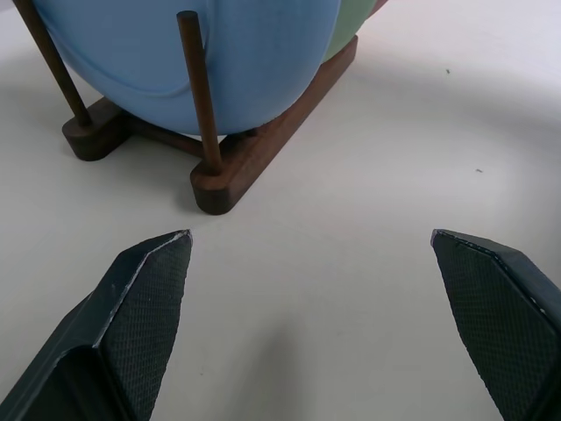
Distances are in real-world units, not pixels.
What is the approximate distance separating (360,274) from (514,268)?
98mm

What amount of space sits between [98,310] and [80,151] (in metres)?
0.185

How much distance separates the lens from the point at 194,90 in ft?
0.462

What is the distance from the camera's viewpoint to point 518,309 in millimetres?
64

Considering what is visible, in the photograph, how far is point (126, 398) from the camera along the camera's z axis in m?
0.061

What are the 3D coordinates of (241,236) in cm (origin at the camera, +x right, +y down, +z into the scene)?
(-2.1, 1.3, 18.4)

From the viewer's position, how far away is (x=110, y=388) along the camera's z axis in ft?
0.192

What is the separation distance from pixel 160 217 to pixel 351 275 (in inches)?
4.22

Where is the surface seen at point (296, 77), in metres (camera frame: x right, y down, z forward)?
(0.007, -0.058, 0.148)

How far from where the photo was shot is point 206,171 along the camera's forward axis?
17.9 centimetres

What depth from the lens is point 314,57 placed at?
145 millimetres

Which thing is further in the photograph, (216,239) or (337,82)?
(337,82)

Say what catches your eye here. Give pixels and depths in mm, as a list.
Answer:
- rack (262, 146): 202 mm

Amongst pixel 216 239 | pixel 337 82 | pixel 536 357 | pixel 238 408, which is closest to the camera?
pixel 536 357

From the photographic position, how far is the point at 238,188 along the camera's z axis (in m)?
0.190

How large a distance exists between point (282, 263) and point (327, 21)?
0.109 metres

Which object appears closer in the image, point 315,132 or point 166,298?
point 166,298

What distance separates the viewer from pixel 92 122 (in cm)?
21.3
